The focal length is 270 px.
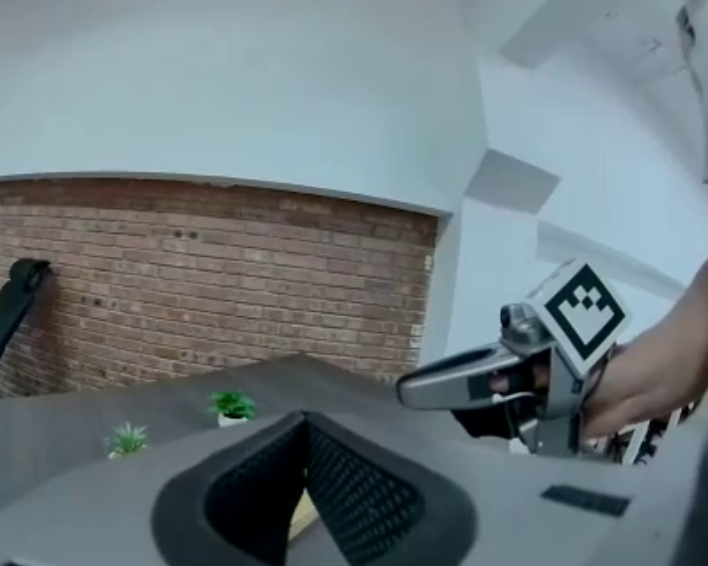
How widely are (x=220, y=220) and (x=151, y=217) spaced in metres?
0.328

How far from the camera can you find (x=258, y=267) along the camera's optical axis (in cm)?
105.6

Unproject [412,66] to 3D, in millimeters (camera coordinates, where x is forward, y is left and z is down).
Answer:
(1032, -308, -978)

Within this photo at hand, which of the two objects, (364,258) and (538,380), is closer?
(538,380)

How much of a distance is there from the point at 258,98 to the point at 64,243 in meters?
1.163

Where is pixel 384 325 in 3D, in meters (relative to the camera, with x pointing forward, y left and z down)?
(1.195, -0.136, 0.189)

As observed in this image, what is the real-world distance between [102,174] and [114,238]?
0.976 feet

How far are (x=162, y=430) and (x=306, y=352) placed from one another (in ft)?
2.426

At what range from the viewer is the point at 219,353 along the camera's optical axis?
3.387ft

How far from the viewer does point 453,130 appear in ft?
3.567

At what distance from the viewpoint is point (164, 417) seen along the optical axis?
1.449 ft

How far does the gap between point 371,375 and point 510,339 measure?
1034 millimetres

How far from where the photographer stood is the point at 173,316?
38.45 inches

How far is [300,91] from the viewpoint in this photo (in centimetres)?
92.4

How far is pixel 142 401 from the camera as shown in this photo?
46.5 centimetres

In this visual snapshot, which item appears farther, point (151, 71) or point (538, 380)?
point (151, 71)

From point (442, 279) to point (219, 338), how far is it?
989 mm

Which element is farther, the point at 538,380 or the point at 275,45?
the point at 275,45

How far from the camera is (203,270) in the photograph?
1001 mm

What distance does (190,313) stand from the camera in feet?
3.266

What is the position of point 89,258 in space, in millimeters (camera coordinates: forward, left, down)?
(860, 1209, -113)
